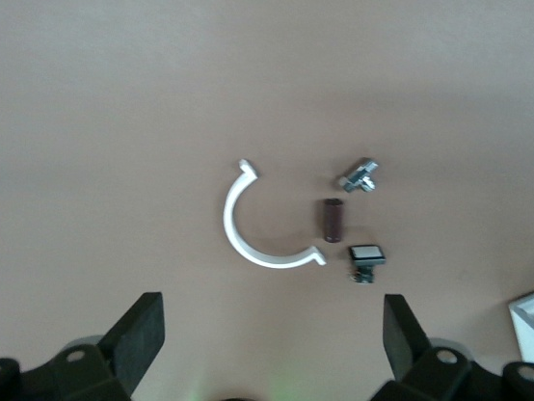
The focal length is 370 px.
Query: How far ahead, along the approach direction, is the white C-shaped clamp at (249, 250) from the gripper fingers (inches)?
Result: 15.6
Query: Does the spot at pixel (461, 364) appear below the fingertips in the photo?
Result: yes
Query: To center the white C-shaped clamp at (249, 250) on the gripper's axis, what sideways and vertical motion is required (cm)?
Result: left by 6.3 and down by 8.9
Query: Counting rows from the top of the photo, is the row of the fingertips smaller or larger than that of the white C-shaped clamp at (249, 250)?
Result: larger
